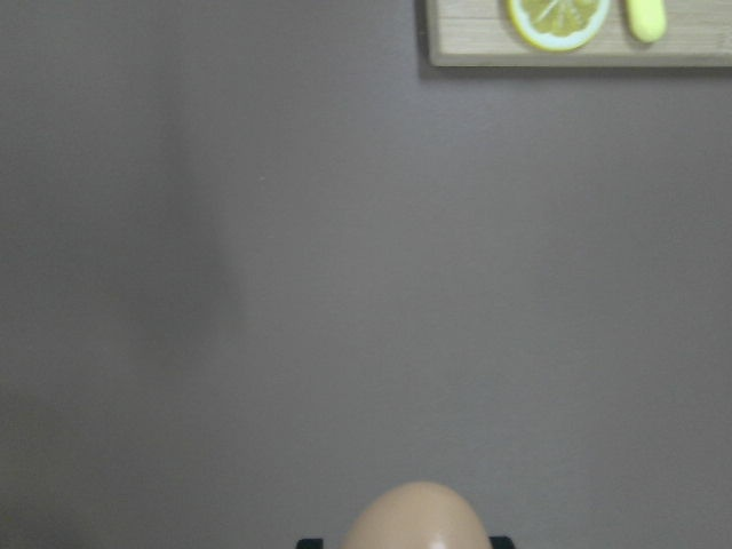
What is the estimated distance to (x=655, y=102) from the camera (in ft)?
1.098

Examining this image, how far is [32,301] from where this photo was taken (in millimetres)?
268

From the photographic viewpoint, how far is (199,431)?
283mm

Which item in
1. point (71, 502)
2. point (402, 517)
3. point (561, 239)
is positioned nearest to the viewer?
point (402, 517)

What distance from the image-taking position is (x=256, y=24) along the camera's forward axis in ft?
0.957

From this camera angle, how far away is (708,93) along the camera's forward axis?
0.341 m

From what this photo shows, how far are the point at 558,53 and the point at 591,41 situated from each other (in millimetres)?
24

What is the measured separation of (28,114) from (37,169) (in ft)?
0.093

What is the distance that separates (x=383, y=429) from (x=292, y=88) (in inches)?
7.76

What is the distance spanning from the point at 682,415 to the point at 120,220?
13.85 inches

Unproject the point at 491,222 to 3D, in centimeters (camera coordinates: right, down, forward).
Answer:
(7.4, -3.3, 31.4)

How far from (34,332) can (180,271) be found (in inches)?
3.02

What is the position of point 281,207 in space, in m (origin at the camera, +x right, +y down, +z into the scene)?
(-0.047, -0.039, 0.292)

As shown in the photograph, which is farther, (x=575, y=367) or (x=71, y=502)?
(x=575, y=367)

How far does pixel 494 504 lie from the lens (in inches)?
12.25

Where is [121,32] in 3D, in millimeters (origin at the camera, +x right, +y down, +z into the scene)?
(-129, -129, 279)

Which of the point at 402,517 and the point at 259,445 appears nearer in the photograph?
the point at 402,517

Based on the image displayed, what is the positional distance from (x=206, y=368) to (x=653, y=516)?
11.25 inches

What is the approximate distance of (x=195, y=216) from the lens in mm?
284

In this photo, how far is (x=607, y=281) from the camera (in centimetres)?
32.7

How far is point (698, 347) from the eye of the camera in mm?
337

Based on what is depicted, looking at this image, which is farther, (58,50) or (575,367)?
(575,367)

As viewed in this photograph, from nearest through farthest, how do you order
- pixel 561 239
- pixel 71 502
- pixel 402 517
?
pixel 402 517, pixel 71 502, pixel 561 239
